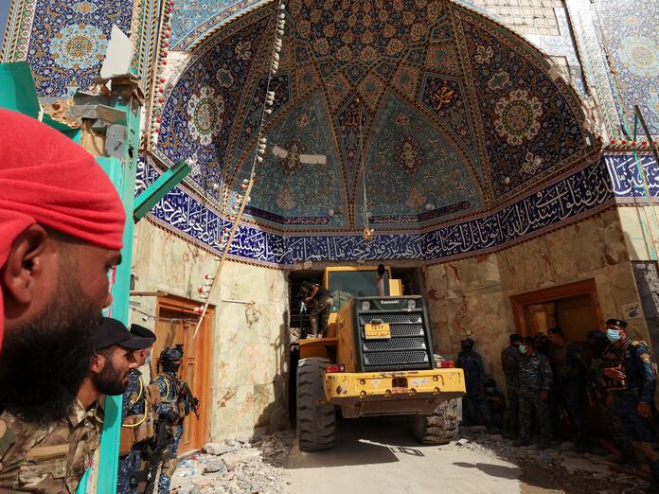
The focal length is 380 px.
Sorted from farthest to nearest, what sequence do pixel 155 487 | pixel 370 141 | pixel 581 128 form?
1. pixel 370 141
2. pixel 581 128
3. pixel 155 487

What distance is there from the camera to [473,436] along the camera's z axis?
576 cm

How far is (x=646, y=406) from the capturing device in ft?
11.7

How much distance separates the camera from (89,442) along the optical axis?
2.08 meters

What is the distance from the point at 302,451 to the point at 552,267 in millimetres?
4775

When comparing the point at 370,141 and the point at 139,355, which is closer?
the point at 139,355

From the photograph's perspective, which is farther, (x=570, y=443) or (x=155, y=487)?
(x=570, y=443)

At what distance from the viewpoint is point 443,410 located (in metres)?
5.15

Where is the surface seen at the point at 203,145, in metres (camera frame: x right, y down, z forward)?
(-2.20, -1.78, 6.68)

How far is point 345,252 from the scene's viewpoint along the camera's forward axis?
8.34 metres

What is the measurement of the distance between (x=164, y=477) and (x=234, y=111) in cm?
595

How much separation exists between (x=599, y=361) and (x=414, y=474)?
8.43ft

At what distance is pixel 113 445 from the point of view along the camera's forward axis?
8.10 feet

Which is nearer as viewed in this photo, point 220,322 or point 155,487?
point 155,487

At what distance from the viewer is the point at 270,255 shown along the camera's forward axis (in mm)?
7917

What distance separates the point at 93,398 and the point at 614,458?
18.4ft

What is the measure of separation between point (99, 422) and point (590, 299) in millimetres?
6293

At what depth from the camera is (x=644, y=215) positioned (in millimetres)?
5146

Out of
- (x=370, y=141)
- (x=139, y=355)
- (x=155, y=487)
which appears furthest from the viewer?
(x=370, y=141)

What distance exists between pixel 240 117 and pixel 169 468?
5.89 metres

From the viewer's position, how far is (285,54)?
291 inches

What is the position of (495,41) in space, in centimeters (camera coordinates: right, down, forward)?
(298, -369, 667)

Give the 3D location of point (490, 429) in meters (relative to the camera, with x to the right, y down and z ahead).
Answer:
(2.68, 3.02, 6.16)
